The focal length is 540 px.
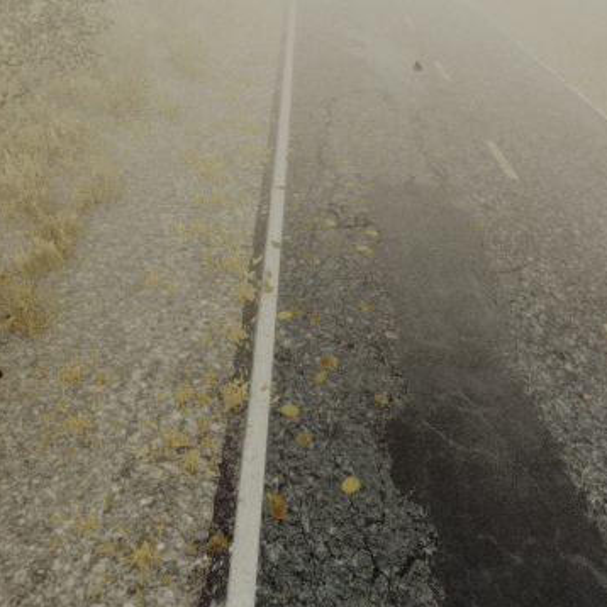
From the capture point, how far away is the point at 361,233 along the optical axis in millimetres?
6722

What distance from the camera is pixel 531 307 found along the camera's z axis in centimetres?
590

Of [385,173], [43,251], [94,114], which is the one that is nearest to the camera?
[43,251]

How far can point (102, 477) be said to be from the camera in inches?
153

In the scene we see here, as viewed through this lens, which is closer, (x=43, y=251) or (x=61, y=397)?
(x=61, y=397)

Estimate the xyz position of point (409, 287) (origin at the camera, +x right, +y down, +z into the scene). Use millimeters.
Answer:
(1145, -169, 5926)

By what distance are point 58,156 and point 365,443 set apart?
6077 millimetres

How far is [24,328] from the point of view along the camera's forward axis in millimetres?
4742

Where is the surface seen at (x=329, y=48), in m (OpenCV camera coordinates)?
(0.63, -6.27, 13.48)

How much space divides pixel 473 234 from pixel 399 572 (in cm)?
465

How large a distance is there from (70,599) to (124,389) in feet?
5.58

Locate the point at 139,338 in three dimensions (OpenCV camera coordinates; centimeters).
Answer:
(-154, 33, 506)

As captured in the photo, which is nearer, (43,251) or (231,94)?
(43,251)

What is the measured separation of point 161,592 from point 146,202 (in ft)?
16.1

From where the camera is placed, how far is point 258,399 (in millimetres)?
4489

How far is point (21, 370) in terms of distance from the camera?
14.9 feet

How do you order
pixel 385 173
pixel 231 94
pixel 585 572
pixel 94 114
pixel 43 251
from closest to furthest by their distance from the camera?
1. pixel 585 572
2. pixel 43 251
3. pixel 385 173
4. pixel 94 114
5. pixel 231 94

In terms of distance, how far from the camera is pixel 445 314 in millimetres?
5619

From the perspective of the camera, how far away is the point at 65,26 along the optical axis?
29.2 feet

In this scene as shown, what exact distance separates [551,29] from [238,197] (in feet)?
62.0

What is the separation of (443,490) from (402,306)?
2.15 meters

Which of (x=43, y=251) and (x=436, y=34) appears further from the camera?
(x=436, y=34)

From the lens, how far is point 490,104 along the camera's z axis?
37.8ft
